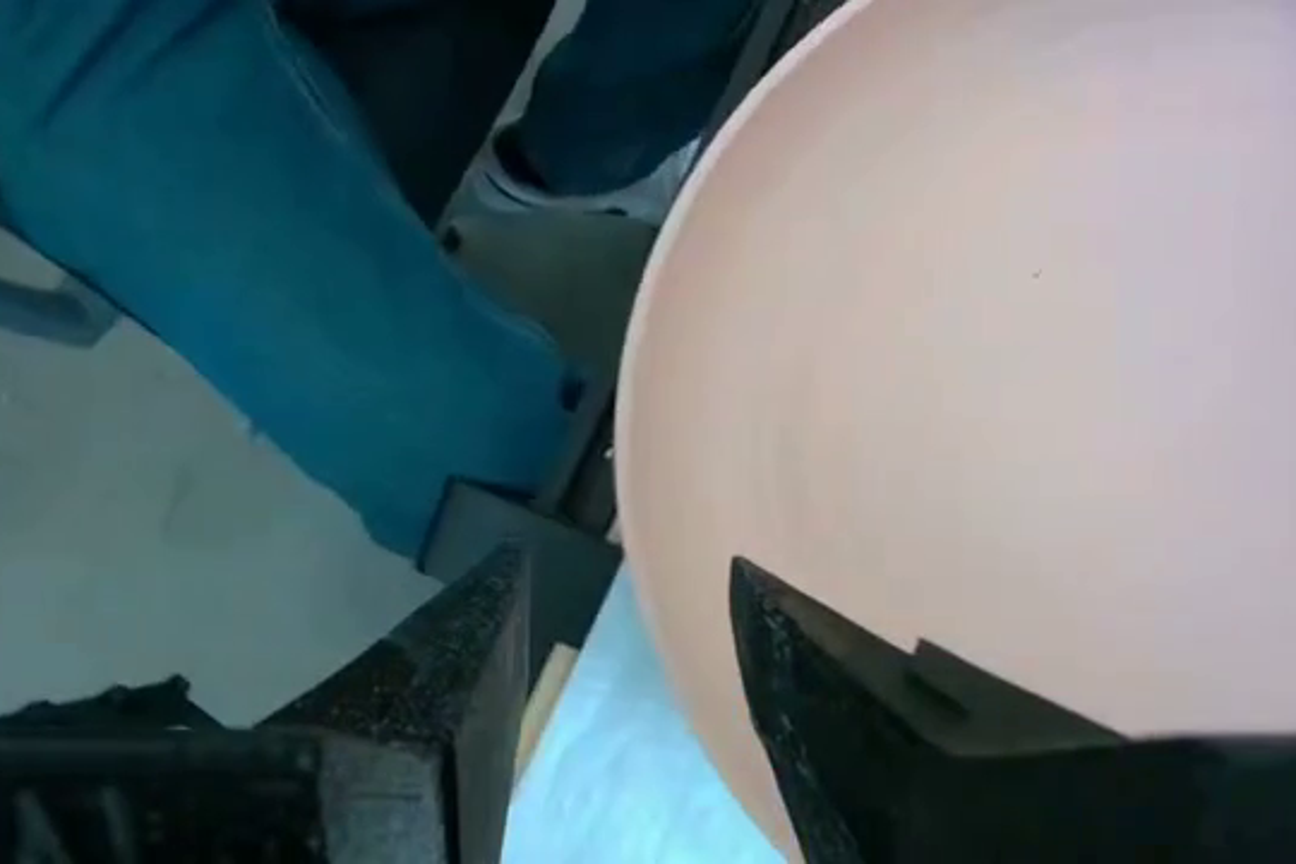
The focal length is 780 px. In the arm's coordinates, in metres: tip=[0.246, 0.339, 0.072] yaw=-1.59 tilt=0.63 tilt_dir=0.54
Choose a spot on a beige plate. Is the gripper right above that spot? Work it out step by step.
Beige plate: pixel (963, 397)
Going straight down, the gripper lands at: (671, 572)
Error right in the image ~ 0.053 m
Error up in the image ~ 0.033 m
Image right, in the arm's axes = (cos(yaw), sin(yaw)) = (cos(-1.59), sin(-1.59)) = (-0.019, -1.000)
Image up, in the arm's axes = (-sin(yaw), cos(yaw)) = (1.000, -0.019)
Move = error right * image right + error up * image up = 0.053 * (-0.019, -1.000) + 0.033 * (1.000, -0.019) = (0.032, -0.054) m
Goal = tip + move = (0.246, 0.339) + (0.032, -0.054) = (0.278, 0.285) m
Distance to move = sqrt(0.032**2 + (-0.054)**2) = 0.063 m
Lined up (within 0.02 m)? 0.063 >= 0.02, so no
